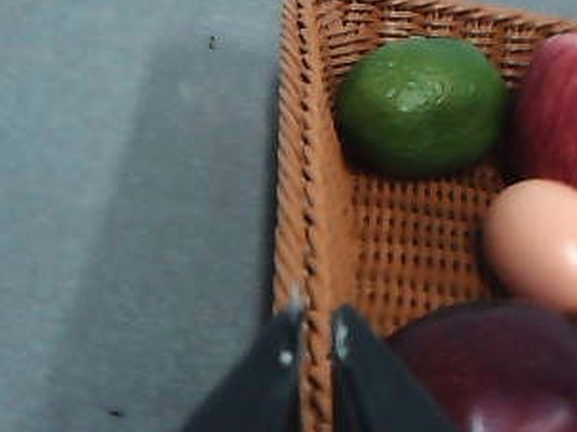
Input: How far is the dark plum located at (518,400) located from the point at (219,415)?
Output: ~12.1cm
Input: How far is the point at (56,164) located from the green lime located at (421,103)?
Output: ~15.0cm
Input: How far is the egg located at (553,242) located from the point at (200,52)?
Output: ~23.2cm
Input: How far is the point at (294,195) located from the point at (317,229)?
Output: ~1.8cm
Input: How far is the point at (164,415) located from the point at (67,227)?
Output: ~9.3cm
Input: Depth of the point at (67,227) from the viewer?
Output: ~32.8cm
